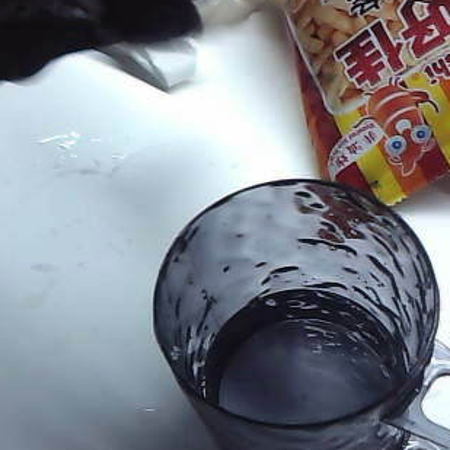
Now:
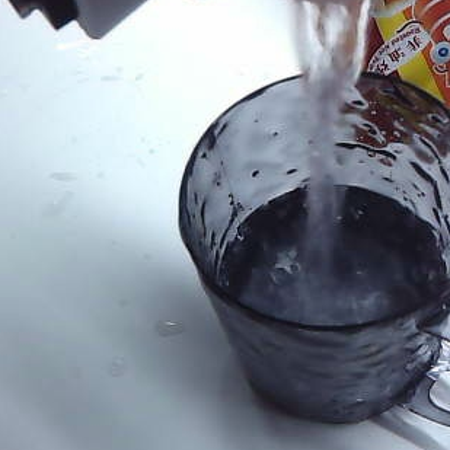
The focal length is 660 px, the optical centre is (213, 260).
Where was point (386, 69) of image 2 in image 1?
[346, 160]
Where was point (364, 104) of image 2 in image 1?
[322, 206]
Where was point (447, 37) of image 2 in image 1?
[400, 131]
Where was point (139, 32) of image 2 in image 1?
[114, 127]
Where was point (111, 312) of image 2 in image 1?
[93, 401]
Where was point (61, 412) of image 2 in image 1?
out of view
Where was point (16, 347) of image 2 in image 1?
[0, 440]
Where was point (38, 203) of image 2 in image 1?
[20, 294]
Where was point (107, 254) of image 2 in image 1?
[87, 343]
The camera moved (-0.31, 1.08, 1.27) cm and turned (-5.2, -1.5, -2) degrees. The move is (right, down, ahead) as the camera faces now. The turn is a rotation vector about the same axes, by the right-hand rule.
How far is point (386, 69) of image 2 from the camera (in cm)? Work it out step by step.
Match in image 1: (346, 160)
Lens distortion: small
With the camera's turn undone = (346, 160) rotated by (5.2, 1.5, 2) degrees = (371, 102)
Disparity in y = 102 − 69 = 33 px
Pixels from centre = 102 − 260 = -158 px
Depth = (focal length × move down − pixels from centre × move ahead) ÷ disparity = (660 × 1.08 − (-158) × 1.27) ÷ 33 = (712.8 − (-200.66)) ÷ 33 = 913.46 ÷ 33 = 27.7 cm
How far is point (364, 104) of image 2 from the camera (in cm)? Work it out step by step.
Match in image 1: (322, 206)
Lens distortion: small
With the camera's turn undone = (322, 206) rotated by (5.2, 1.5, 2) degrees = (344, 149)
Disparity in y = 149 − 104 = 45 px
Pixels from centre = 149 − 260 = -111 px
Depth = (focal length × move down − pixels from centre × move ahead) ÷ disparity = (660 × 1.08 − (-111) × 1.27) ÷ 45 = (712.8 − (-140.97)) ÷ 45 = 853.77 ÷ 45 = 19.0 cm
